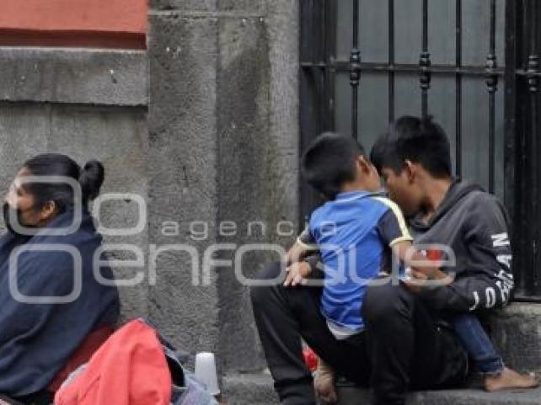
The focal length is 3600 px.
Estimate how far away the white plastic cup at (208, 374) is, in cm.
1429.7
